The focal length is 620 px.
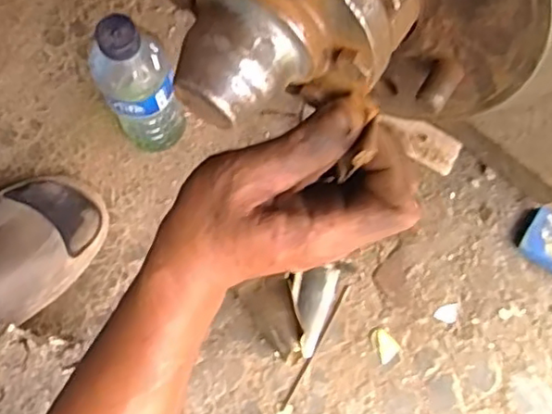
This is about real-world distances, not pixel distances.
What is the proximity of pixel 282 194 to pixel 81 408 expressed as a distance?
155 mm

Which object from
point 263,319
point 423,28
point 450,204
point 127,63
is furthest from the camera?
point 450,204

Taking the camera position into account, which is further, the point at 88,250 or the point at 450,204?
the point at 450,204

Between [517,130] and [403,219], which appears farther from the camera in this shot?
[517,130]

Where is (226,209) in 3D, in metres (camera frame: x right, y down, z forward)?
(-0.024, 0.001, 0.295)

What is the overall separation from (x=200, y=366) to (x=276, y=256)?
38.5cm

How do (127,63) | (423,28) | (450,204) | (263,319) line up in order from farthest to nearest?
(450,204) → (263,319) → (127,63) → (423,28)

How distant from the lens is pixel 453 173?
0.712m

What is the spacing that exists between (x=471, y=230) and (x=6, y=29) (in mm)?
578

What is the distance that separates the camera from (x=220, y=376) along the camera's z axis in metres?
0.647

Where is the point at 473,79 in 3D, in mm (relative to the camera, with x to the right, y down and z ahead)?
(94, -61, 294)

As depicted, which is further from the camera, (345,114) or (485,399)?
(485,399)

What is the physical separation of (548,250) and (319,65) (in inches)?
19.45

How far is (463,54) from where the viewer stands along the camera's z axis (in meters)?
0.281

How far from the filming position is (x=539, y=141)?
653mm

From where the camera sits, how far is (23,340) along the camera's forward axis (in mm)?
546

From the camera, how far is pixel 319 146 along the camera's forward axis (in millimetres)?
291

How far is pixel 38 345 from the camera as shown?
54.7cm

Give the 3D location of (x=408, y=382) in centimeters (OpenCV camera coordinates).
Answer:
(13.8, 18.3, 65.6)

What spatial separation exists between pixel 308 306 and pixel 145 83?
29.2 cm

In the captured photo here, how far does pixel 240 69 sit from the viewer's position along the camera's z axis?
9.99 inches

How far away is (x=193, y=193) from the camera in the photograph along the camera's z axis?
0.310m

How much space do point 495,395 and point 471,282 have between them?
118 millimetres
